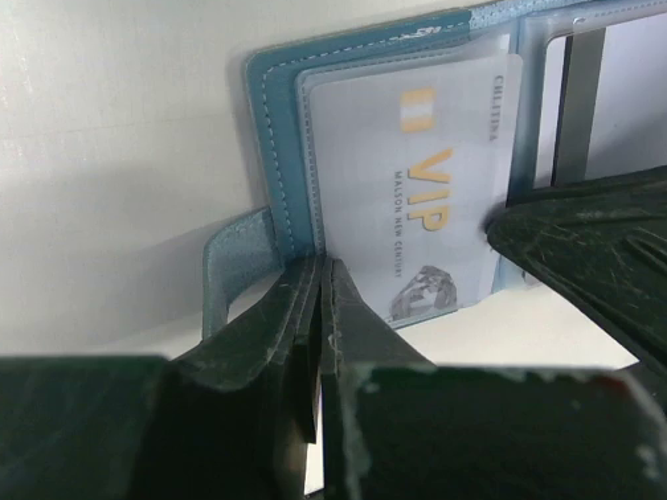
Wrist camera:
**Question:** Left or right of the gripper: the white VIP credit card near x=412, y=146?
**Answer:** Right

**Question:** How much reach is still needed along the approach axis to get level with the white VIP credit card near x=412, y=146? (in cm)
**Answer:** 1.3 cm

